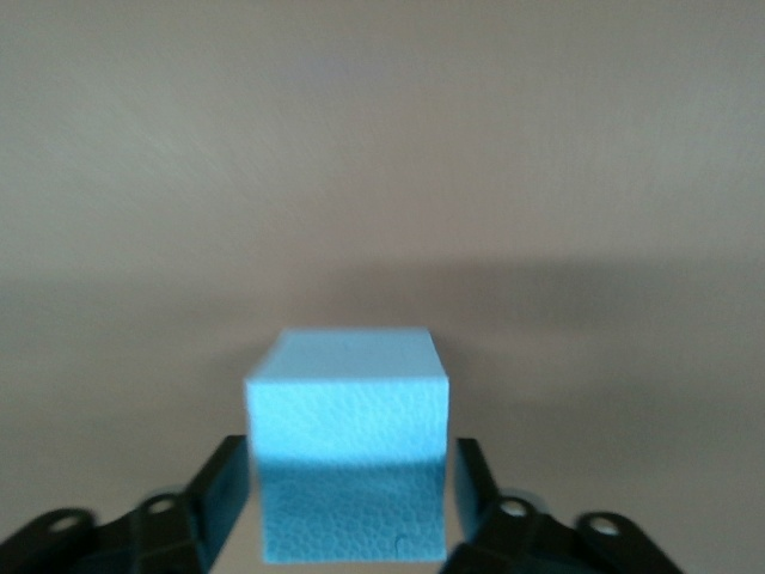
the block distance (gripper tips):
2.9 cm
